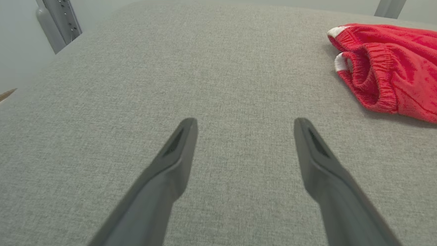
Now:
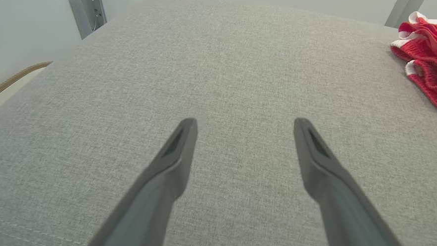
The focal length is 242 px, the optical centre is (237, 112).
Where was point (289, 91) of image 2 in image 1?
[276, 114]
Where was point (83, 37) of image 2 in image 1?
[57, 51]
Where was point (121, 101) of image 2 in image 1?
[75, 149]
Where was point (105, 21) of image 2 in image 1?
[80, 32]
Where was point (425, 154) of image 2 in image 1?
out of view
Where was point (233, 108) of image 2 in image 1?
[210, 143]
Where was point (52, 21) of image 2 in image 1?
[20, 42]
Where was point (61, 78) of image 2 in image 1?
[8, 123]
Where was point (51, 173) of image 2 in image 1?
out of view
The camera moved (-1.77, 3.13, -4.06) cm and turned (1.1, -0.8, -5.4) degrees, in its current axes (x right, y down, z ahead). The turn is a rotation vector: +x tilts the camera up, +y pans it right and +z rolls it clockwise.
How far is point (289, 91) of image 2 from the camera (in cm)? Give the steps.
Same point in image 1: (276, 114)
Lens distortion: small
With the camera's turn undone = (276, 114) rotated by (-1.1, 0.8, 5.4) degrees = (279, 122)
Parallax in y = 122 - 91 = 31 px
Pixels from centre = 122 - 112 = 10 px
Depth = (focal length × move down - pixels from centre × move ahead) / parallax = (242 × 3.13 - 10 × (-4.06)) / 31 = (757.46 - (-40.6)) / 31 = 798.06 / 31 = 25.7 cm
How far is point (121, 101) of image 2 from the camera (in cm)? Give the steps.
Same point in image 1: (75, 149)
Lens distortion: small
With the camera's turn undone = (75, 149) rotated by (-1.1, 0.8, 5.4) degrees = (76, 138)
Parallax in x = 76 - 121 = -45 px
Pixels from centre = 76 - 237 = -161 px
Depth = (focal length × move right - pixels from centre × move ahead) / parallax = (242 × (-1.77) - (-161) × (-4.06)) / (-45) = (-428.34 - 653.66) / (-45) = -1082 / (-45) = 24.0 cm
